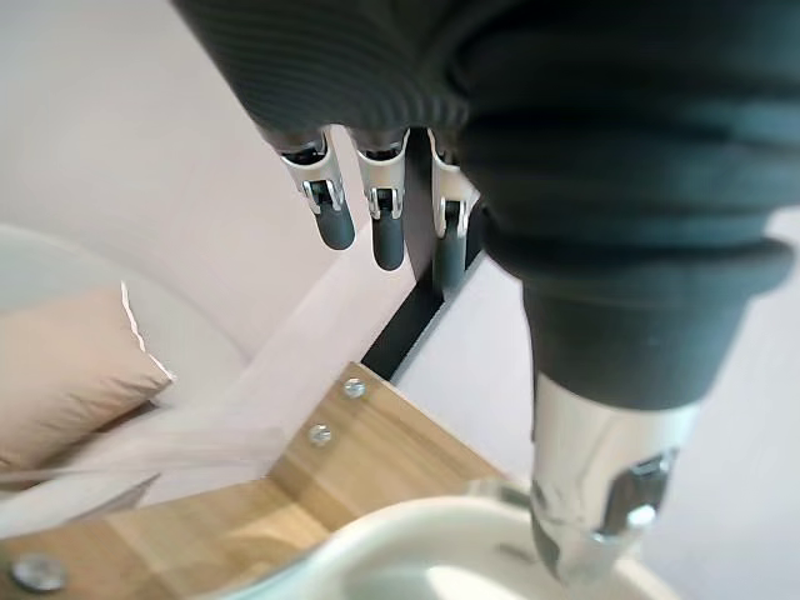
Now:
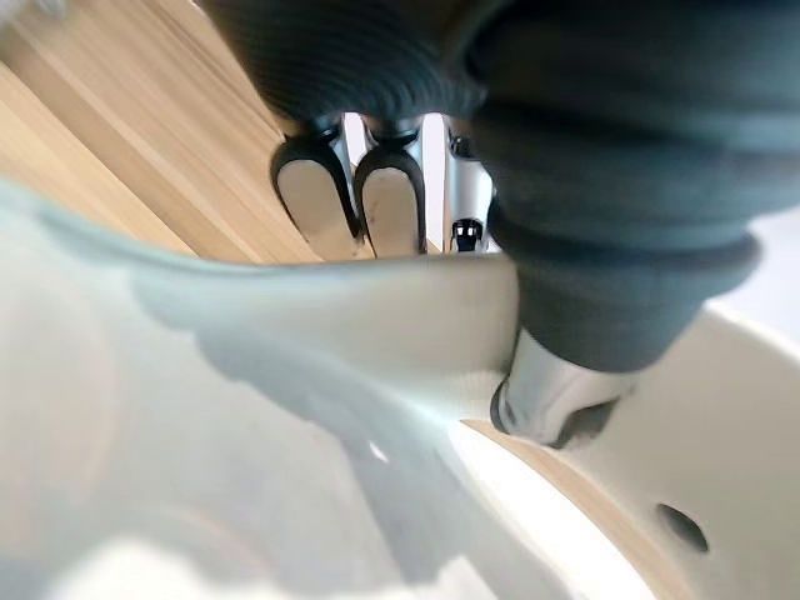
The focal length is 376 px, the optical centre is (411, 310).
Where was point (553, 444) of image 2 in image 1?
on the gripper
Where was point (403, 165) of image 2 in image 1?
moved
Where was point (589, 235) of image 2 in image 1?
on the gripper
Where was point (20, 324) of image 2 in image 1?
out of view
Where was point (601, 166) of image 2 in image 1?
on the gripper
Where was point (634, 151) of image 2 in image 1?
on the gripper
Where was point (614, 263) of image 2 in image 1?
on the gripper
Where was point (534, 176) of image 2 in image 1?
on the gripper
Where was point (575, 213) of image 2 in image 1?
on the gripper
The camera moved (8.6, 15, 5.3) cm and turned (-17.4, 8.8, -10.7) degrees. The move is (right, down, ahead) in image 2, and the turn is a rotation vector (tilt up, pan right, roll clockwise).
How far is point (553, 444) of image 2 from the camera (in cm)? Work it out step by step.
Match in image 1: it moves with the camera, so can't triangulate
Depth ≈ 8.6 cm
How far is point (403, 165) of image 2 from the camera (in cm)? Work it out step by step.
Match in image 1: it moved, so can't triangulate
Depth ≈ 7.7 cm
